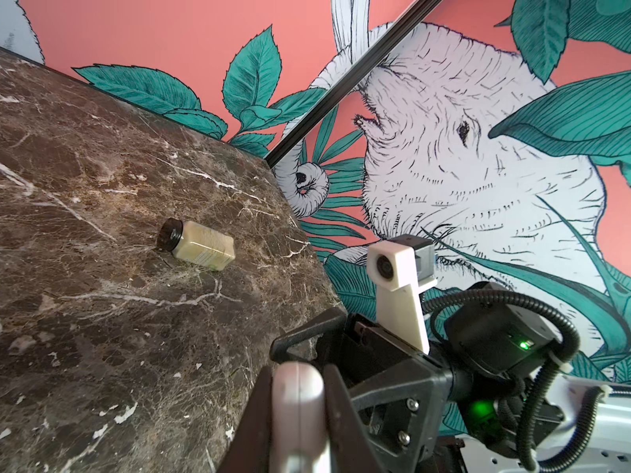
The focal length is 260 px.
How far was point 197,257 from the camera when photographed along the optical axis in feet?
1.237

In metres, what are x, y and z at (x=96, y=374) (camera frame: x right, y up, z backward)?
(-0.202, -0.119, -0.234)

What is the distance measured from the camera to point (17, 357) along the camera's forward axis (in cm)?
19.9

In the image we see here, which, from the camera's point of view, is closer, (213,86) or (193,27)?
(193,27)

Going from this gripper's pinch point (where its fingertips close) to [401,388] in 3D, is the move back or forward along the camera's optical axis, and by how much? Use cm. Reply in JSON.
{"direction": "forward", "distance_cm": 7.8}

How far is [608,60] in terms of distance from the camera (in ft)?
1.823

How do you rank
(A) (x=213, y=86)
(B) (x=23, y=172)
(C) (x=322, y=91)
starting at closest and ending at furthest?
(B) (x=23, y=172)
(A) (x=213, y=86)
(C) (x=322, y=91)

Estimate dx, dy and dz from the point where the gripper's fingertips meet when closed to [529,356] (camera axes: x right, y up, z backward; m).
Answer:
(0.169, -0.037, -0.121)

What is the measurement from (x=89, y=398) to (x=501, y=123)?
2.744ft

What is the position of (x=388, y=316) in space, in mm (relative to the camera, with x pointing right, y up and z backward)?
(60, -63, -230)

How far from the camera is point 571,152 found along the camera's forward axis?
1.901 ft

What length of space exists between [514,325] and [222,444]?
30.7 centimetres

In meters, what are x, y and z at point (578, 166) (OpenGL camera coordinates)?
(0.533, 0.135, -0.575)

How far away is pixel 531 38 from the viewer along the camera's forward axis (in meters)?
0.610

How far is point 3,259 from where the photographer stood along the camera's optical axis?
220 mm

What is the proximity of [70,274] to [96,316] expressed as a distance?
0.049 metres

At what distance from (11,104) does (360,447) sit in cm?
48.4

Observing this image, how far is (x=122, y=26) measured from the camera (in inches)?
15.91

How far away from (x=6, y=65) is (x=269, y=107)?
1.680ft

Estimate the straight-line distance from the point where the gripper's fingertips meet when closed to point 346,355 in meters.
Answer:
0.166

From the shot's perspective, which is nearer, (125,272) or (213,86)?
(125,272)

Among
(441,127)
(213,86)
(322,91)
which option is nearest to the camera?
(213,86)

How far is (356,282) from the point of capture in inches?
30.92

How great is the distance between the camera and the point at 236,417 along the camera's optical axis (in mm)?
323

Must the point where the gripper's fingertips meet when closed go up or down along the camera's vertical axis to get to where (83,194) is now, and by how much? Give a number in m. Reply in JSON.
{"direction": "up", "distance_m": 0.096}

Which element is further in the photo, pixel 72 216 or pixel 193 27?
pixel 193 27

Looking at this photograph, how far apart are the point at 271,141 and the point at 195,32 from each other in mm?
384
